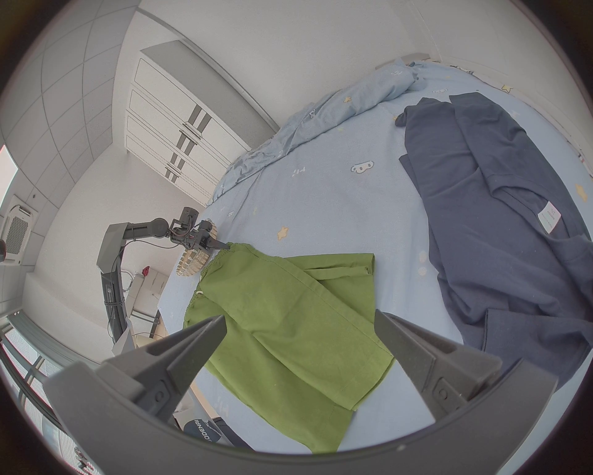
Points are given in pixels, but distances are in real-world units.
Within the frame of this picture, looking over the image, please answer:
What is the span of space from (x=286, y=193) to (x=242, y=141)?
1168 millimetres

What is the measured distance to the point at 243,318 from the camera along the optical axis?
263 millimetres

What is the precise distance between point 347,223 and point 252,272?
0.200 metres

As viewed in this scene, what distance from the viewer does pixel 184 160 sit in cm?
154.0

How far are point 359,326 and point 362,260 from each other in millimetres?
82

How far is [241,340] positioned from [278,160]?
0.710m

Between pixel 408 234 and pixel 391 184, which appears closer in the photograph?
pixel 408 234

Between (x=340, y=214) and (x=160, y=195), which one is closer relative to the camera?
(x=340, y=214)

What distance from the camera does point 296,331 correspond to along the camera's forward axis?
21.1cm

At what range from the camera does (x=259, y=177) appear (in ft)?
2.403

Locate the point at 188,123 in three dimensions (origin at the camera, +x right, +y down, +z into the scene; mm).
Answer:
(-998, -1069, 1119)

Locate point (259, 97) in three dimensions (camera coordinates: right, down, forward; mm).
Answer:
(-363, -1423, 1276)

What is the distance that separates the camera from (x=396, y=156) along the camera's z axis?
269mm

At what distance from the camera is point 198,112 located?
3.349ft

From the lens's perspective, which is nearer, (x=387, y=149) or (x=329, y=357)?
(x=329, y=357)

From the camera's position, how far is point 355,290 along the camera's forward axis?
0.191 metres

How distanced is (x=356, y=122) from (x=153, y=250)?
11.707ft

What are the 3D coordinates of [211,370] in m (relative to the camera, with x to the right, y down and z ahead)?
(-0.167, 0.263, 0.237)

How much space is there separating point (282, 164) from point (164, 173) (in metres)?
2.246

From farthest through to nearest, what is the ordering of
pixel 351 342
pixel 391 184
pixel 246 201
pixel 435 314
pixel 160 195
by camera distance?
1. pixel 160 195
2. pixel 246 201
3. pixel 391 184
4. pixel 351 342
5. pixel 435 314

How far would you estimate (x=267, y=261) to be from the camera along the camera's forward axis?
1.001 feet

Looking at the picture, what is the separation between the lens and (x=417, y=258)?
166 millimetres

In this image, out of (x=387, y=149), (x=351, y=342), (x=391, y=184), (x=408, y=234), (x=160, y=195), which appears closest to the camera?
(x=351, y=342)
